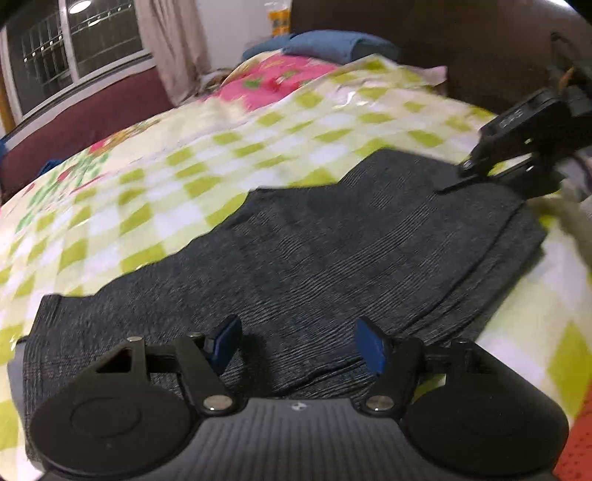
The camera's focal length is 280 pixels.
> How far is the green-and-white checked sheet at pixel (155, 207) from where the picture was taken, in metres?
0.328 m from the camera.
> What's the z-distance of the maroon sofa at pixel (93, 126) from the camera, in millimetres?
Close to 1408 mm.
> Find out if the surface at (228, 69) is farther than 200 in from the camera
no
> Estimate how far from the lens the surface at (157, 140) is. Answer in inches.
About 23.7 in from the camera.
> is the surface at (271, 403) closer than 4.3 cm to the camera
no
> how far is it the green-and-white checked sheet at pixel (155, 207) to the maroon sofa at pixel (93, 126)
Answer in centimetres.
Roughly 191.7 cm in a straight line.
